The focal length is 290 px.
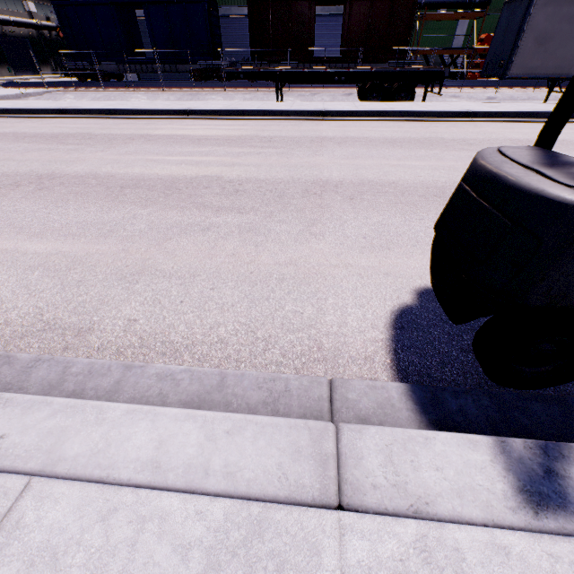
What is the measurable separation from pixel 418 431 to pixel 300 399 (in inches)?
24.7

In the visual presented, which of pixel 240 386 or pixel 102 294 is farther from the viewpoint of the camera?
pixel 102 294

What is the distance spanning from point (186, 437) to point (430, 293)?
2.19 metres

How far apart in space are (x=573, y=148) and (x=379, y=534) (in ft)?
31.0

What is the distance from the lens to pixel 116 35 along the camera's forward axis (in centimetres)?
2092

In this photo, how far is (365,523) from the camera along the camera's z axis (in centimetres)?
106

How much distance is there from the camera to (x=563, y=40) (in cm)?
1159

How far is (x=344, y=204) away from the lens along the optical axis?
13.5 feet

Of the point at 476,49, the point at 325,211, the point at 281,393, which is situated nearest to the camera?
the point at 281,393

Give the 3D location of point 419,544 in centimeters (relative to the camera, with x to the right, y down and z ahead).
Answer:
(46, 91, 101)

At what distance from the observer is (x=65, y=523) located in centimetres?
106

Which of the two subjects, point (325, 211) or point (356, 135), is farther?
point (356, 135)

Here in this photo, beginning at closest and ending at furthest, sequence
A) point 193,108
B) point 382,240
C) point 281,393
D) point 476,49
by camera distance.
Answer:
1. point 281,393
2. point 382,240
3. point 193,108
4. point 476,49

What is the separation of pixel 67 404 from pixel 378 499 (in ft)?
4.84

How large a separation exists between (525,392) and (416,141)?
24.4 feet

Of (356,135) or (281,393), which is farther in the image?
(356,135)

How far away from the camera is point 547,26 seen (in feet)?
37.4

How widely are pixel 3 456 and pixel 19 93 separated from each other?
982 inches

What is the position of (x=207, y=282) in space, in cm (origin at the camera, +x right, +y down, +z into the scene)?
(-74, -5, 267)

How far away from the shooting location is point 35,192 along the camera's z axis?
15.0 feet

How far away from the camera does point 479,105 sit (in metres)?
11.2

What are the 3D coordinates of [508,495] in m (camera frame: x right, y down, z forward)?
(0.85, 0.80, 1.10)

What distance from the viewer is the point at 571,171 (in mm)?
1354
